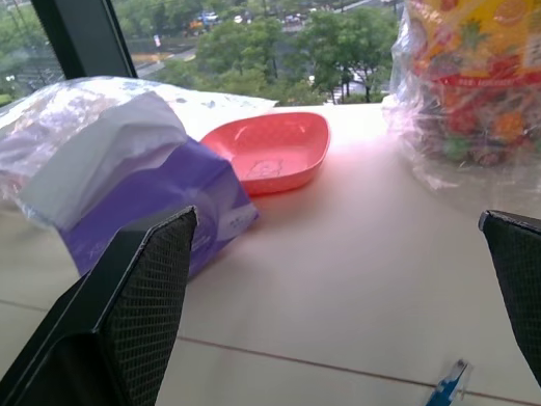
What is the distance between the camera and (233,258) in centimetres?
32.0

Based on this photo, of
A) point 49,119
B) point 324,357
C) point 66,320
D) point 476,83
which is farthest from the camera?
point 49,119

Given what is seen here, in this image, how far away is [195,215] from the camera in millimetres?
101

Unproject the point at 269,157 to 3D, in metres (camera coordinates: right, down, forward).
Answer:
(-0.001, -0.051, 0.459)

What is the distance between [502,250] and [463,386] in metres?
0.128

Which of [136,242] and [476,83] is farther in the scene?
[476,83]

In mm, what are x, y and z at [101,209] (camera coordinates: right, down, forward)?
(-119, 4, 289)

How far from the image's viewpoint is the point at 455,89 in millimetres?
314

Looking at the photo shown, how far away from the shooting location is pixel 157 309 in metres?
0.075

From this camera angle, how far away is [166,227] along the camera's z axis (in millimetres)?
82

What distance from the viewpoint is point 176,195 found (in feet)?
0.973

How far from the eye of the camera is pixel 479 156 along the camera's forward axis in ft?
1.090

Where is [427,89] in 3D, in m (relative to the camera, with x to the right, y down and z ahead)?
(0.128, -0.092, 0.330)

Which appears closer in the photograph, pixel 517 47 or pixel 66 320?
pixel 66 320

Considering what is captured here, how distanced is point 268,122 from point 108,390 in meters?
0.422

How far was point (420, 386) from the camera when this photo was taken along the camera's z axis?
0.641ft

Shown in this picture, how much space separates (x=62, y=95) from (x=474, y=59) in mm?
447

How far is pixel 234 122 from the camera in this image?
47.2cm

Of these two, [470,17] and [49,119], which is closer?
[470,17]

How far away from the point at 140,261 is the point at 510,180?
0.314m

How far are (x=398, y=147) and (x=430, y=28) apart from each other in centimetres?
12.5

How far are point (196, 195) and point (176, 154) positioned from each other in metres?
0.035

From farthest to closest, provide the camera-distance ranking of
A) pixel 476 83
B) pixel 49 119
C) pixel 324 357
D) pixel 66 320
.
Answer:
1. pixel 49 119
2. pixel 476 83
3. pixel 324 357
4. pixel 66 320
